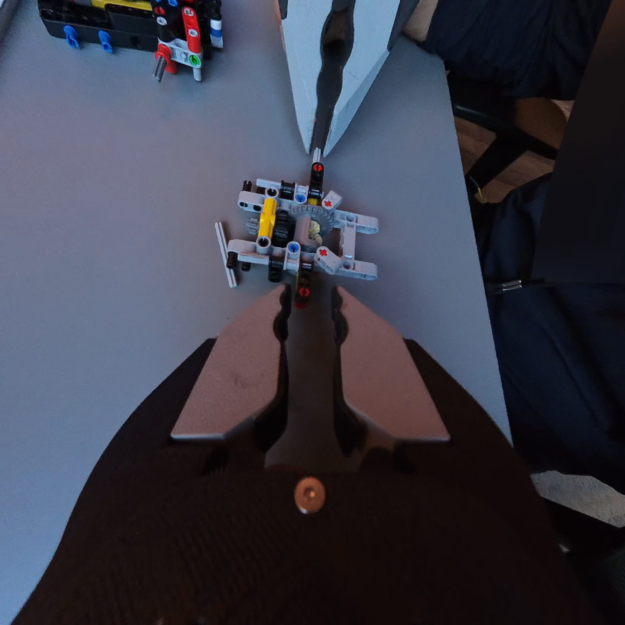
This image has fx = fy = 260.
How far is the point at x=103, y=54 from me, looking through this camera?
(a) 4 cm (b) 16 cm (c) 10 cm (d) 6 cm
b
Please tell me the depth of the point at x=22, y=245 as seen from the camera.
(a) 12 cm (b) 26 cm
a
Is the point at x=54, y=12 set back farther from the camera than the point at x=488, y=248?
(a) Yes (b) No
b
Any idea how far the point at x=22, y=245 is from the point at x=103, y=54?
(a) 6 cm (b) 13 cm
b
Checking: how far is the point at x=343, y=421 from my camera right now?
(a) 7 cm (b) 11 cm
a
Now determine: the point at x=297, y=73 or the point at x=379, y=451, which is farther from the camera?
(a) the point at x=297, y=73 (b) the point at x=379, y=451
a
